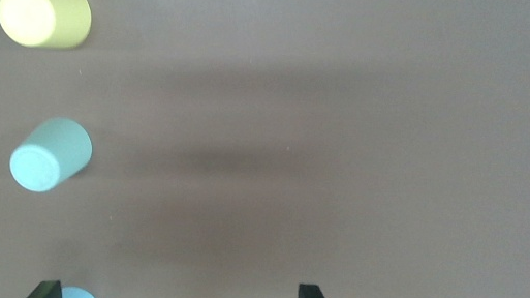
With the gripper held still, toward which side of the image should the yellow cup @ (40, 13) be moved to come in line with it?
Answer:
Right.
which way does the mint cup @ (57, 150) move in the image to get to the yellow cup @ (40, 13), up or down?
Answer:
Up.
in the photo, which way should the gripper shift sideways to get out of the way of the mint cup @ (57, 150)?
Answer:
Right.
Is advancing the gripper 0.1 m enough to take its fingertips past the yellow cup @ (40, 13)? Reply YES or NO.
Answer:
NO.
